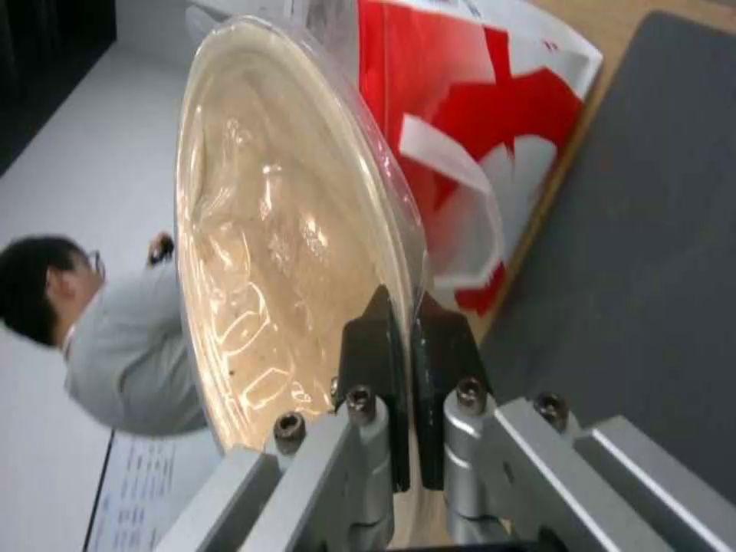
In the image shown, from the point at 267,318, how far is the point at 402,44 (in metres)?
0.20

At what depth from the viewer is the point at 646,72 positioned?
355mm

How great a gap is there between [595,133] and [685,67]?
86 millimetres

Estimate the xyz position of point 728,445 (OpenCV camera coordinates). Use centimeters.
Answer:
(26.9, 9.4, 27.4)

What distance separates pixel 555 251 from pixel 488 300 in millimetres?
110

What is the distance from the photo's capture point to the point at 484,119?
0.34 meters

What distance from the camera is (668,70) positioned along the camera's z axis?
33.7 cm

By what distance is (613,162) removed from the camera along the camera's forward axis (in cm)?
37.9

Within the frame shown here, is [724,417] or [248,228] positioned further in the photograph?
[724,417]

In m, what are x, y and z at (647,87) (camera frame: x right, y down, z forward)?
(0.269, -0.136, 0.353)

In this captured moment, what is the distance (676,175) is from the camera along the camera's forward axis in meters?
0.32

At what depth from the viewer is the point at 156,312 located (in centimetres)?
90.8

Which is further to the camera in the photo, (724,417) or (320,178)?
(724,417)

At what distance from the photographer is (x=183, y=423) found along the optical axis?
97.8cm

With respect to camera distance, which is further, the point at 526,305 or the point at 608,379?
the point at 526,305

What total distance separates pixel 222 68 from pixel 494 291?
1.380ft

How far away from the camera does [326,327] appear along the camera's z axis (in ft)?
0.66
